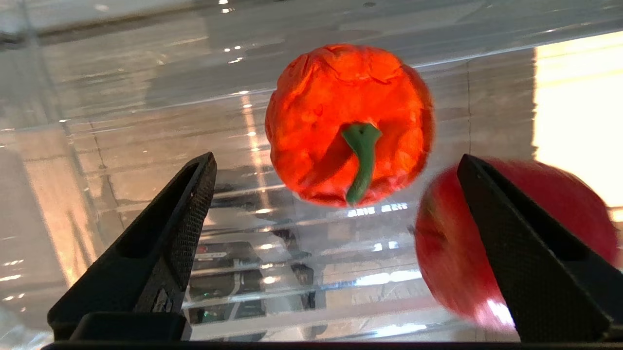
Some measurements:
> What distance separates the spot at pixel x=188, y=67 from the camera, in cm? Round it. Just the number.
22
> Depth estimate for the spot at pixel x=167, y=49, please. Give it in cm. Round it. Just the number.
22
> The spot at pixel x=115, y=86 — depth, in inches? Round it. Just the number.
9
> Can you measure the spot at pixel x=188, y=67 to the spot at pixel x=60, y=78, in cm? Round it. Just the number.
9
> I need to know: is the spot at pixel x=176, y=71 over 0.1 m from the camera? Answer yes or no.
yes
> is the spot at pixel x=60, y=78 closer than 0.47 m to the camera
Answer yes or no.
yes
